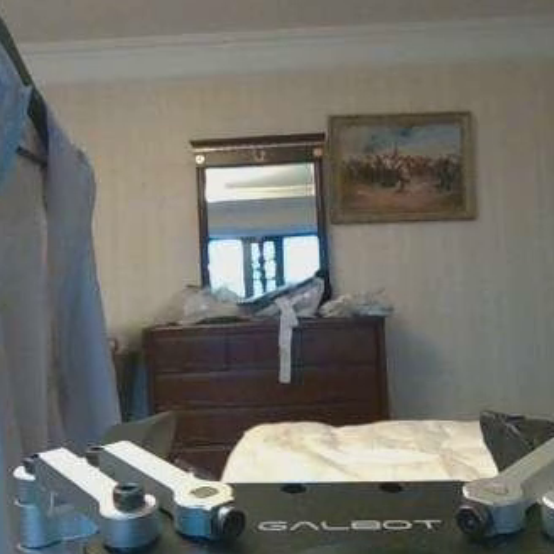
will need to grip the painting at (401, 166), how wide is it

0.79 m

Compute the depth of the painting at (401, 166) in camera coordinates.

3.76 m

